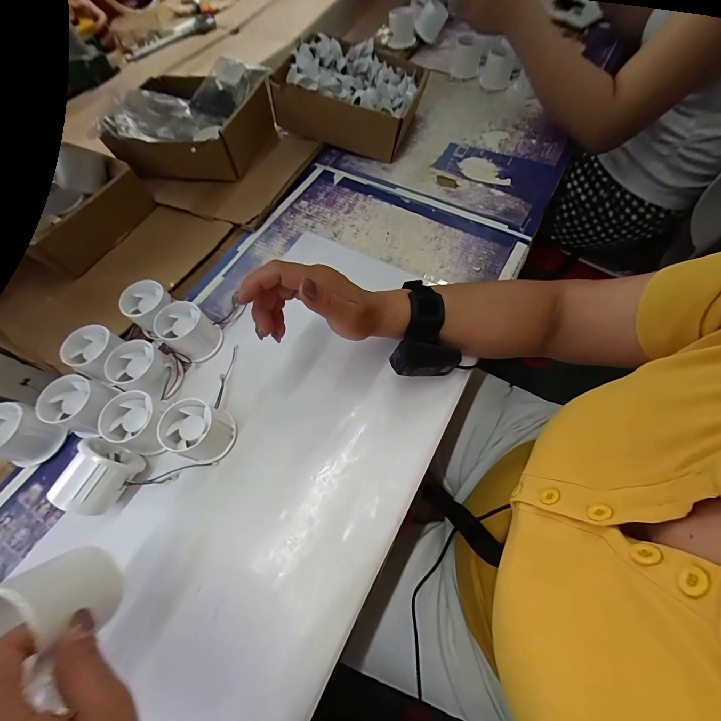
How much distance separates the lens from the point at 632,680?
0.461 feet

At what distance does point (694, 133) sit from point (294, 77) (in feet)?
2.09

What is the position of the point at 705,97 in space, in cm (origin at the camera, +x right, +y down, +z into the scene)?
(52.4, -39.9, 47.5)

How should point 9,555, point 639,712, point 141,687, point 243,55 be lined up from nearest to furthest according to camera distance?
point 639,712, point 141,687, point 9,555, point 243,55

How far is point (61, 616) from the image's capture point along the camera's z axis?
0.18 meters

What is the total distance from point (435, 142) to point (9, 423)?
2.336ft

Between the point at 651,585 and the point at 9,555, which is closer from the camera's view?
the point at 651,585

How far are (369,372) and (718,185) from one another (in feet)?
2.23

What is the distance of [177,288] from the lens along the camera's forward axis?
1.382 feet

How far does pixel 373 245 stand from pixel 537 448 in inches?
12.90

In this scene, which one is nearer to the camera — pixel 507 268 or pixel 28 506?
pixel 28 506

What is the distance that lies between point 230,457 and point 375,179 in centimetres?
46.0

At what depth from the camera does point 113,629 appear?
0.25 m

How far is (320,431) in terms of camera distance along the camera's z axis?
0.36 metres

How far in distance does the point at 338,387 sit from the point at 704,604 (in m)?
0.29

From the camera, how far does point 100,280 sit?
0.45 m

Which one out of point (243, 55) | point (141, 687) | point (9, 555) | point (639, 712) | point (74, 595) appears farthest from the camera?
point (243, 55)

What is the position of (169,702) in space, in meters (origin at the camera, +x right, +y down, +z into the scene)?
(-0.141, 0.252, 0.231)

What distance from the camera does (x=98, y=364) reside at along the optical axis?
34.0 centimetres

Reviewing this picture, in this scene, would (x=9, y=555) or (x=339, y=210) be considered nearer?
(x=9, y=555)

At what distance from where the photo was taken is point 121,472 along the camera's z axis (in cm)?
28.6

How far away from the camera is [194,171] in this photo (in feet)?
1.59

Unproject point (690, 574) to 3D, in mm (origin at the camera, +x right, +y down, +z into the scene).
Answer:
(149, 97, 141)
